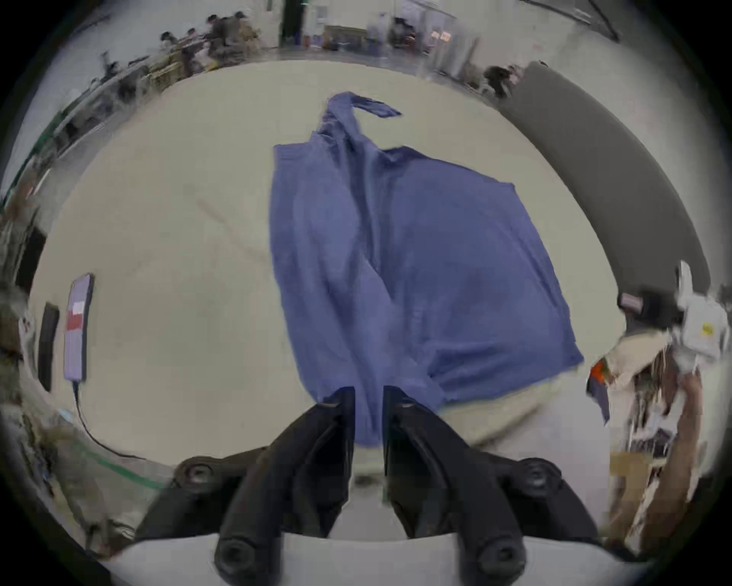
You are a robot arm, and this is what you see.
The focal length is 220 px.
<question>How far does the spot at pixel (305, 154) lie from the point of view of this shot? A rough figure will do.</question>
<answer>The camera is separated from the spot at pixel (305, 154) by 29 centimetres.</answer>
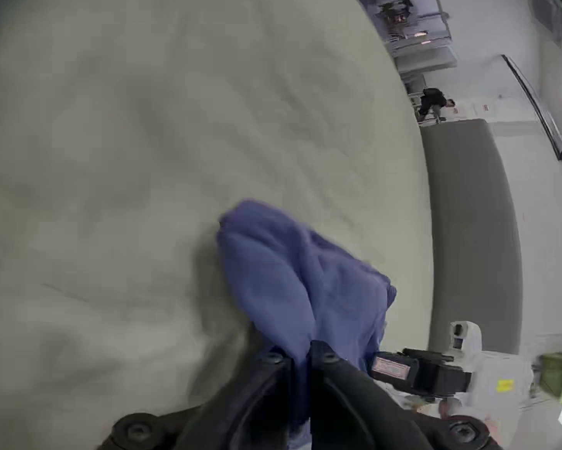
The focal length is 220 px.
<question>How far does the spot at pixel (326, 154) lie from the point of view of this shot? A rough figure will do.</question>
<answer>The camera is separated from the spot at pixel (326, 154) by 23 centimetres.</answer>
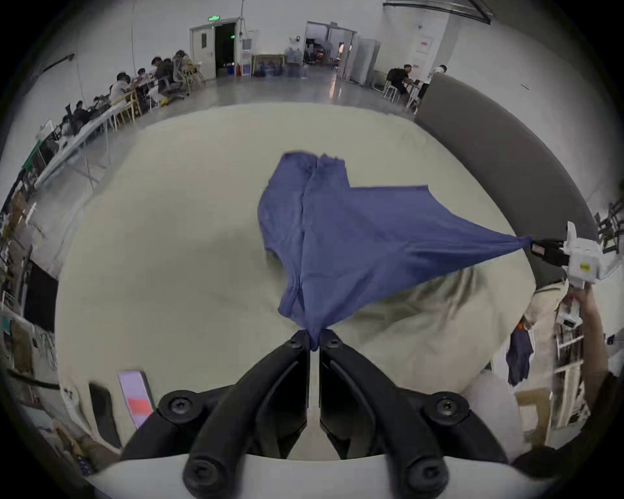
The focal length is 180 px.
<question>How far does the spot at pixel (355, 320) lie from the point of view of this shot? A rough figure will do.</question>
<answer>The camera is separated from the spot at pixel (355, 320) by 31 centimetres.</answer>
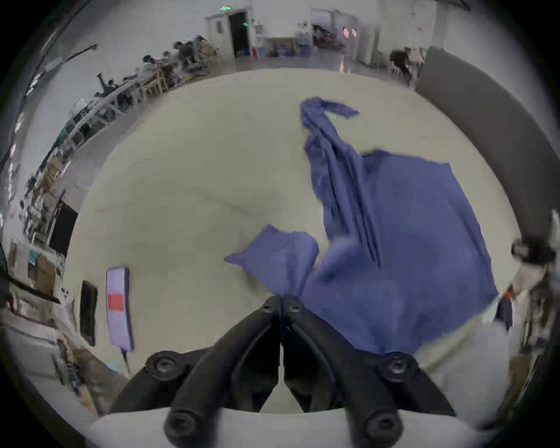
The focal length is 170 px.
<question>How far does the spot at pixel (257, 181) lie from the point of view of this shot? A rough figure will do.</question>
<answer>The camera is separated from the spot at pixel (257, 181) by 29 centimetres.</answer>
